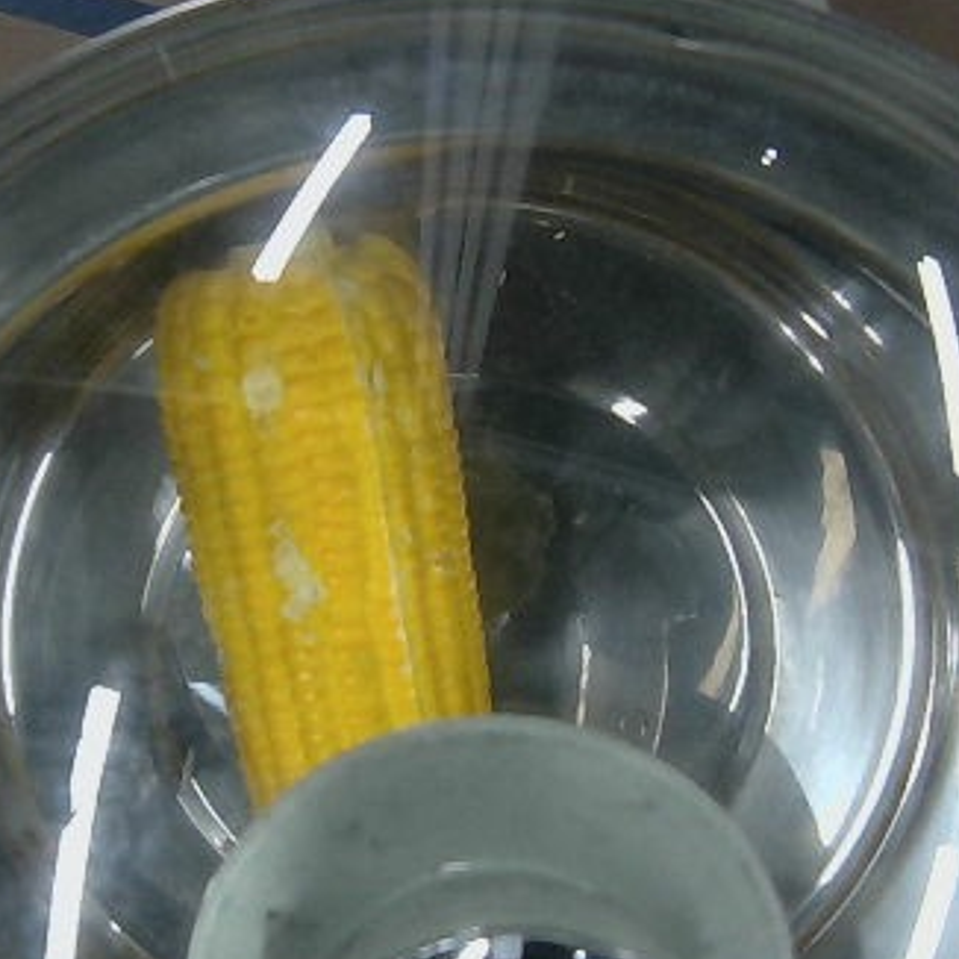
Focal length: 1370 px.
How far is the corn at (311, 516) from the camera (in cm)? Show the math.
Actual size ≈ 4.8 cm
Edge pixels: (191, 542), (459, 486)
Size in pixels = √((459 − 191)² + (542 − 486)²) = 274 px
Distance = focal length × actual size ÷ size in pixels = 1370 × 4.8 ÷ 274 = 24.0 cm
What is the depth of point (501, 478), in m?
0.280
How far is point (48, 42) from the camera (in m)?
0.306
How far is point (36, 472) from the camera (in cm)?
23.1
